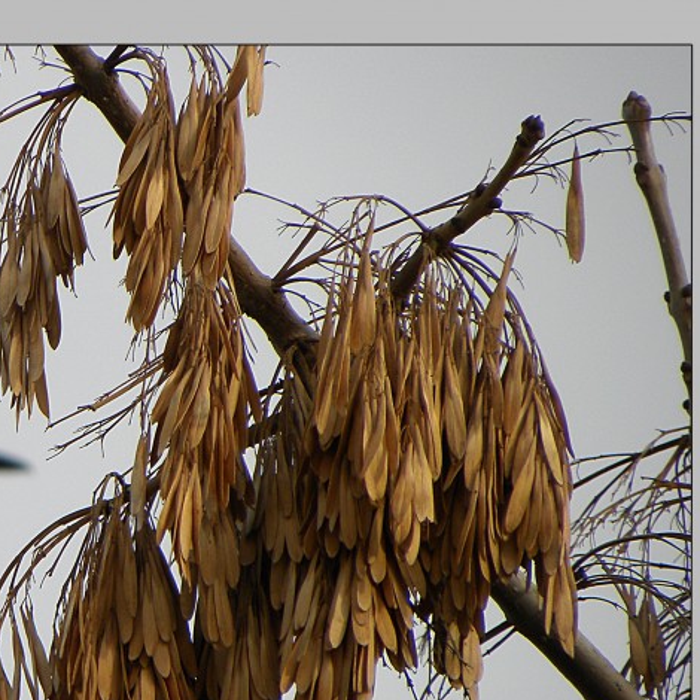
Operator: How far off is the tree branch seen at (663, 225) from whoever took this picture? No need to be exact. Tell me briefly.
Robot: That's 88 cm.
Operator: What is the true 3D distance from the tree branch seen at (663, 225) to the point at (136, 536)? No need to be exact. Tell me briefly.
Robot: Just about 25 cm.
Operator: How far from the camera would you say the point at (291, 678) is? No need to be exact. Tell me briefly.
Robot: Maybe 78 cm.
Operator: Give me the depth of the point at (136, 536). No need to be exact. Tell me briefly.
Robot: Around 80 cm.
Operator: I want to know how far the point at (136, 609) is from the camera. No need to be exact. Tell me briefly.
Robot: Depth: 80 cm.
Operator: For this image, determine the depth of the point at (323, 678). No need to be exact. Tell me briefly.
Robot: I'd say 78 cm.
